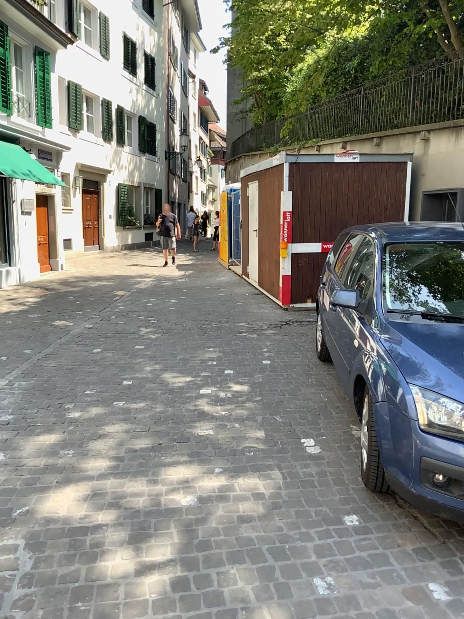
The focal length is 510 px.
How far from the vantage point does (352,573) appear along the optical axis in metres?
2.25

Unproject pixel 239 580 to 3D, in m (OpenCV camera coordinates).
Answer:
(0.03, 1.17, 2.20)

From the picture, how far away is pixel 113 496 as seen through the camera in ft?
9.34

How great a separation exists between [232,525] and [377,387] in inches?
39.4

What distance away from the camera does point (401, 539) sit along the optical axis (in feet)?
8.10

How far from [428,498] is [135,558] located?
1.36m

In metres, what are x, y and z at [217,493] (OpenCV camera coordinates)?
(-0.09, 1.03, 2.87)

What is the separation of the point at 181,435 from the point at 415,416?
1816 mm

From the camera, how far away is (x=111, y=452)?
3391 millimetres

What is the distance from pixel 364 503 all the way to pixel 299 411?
1.35 m

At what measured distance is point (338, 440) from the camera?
3.56 m

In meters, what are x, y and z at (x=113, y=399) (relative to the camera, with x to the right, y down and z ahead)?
(-1.02, 0.78, 4.41)

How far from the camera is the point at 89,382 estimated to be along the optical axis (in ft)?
15.9

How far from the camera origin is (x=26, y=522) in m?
2.62

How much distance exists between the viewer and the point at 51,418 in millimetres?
3990

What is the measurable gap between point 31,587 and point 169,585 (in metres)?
0.58

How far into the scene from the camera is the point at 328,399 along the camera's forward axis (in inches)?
171
